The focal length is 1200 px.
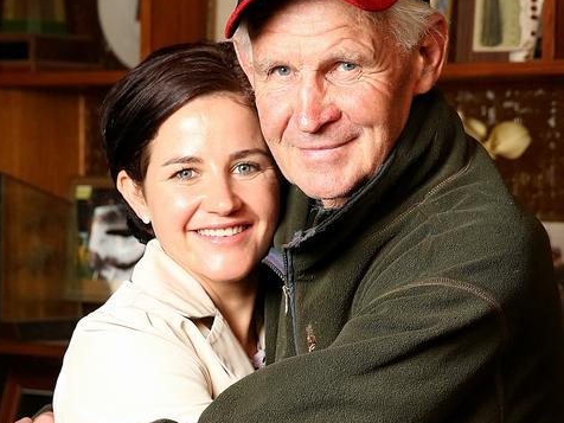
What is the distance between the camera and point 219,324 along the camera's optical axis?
167 cm

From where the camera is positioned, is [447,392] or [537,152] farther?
[537,152]

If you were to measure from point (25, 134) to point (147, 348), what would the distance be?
1.60 metres

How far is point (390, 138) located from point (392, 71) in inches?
3.1

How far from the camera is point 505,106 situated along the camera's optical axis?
2763 mm

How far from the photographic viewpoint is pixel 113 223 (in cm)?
290

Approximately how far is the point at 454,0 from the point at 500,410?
1.52m

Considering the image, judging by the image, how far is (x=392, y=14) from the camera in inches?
56.3

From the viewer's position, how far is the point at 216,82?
1.67 metres

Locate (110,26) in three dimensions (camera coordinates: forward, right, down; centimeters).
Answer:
(305, -43, -47)

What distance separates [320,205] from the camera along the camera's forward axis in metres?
1.62

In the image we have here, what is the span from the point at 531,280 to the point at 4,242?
187 centimetres

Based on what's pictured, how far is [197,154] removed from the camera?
1670 millimetres

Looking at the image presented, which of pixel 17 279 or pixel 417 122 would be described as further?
pixel 17 279

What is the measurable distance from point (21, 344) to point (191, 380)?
145 cm

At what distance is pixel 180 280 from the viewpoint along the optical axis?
5.58ft

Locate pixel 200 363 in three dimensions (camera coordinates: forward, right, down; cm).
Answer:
(158, -11, 20)

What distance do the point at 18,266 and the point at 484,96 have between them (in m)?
1.19

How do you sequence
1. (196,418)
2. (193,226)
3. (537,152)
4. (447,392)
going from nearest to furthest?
(447,392) < (196,418) < (193,226) < (537,152)

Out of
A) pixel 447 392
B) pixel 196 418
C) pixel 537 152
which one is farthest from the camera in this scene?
pixel 537 152

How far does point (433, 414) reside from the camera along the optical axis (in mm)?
1210

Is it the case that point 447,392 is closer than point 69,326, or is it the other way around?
point 447,392

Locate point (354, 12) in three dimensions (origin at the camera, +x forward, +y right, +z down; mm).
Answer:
(1407, 85, -233)
